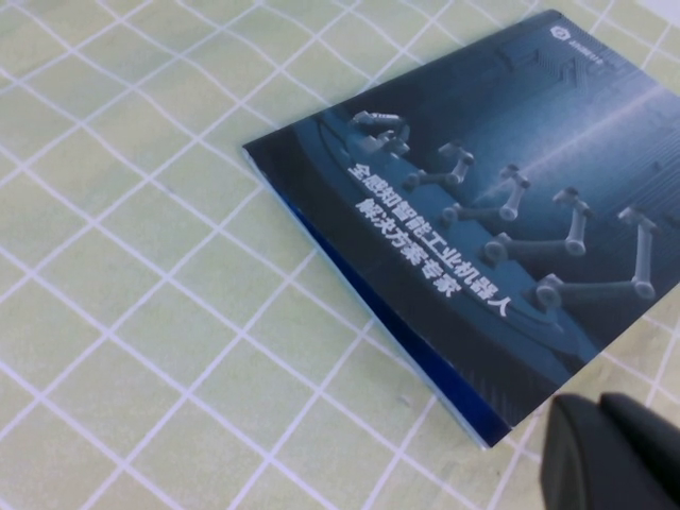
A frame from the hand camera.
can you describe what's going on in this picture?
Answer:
a dark blue brochure with robot arms and white chinese text on its cover is lying on a pale green surface with a grid of white lines. part of a dark gripper shows in the bottom right corner.
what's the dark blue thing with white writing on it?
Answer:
it's a brochure or booklet about industrial robots.
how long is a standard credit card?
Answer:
a standard credit card is about 8.6 centimetres long.
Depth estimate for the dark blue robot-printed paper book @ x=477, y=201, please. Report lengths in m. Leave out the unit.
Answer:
0.382
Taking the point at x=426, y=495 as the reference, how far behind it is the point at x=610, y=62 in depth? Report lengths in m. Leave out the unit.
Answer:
0.162
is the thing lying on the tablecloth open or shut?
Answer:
it's shut, though its cover is lifted slightly along one edge.
